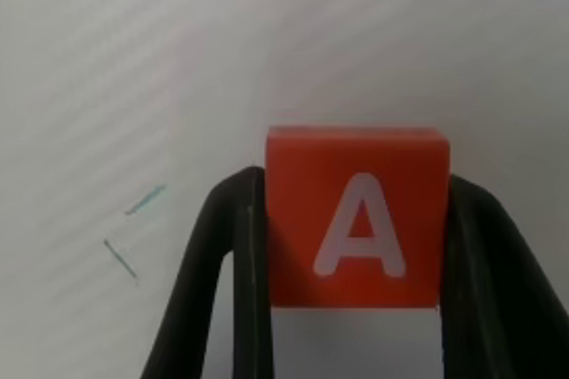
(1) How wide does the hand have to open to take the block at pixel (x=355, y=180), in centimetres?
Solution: 2.9
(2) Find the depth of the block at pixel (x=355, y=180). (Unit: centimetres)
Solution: 11.0
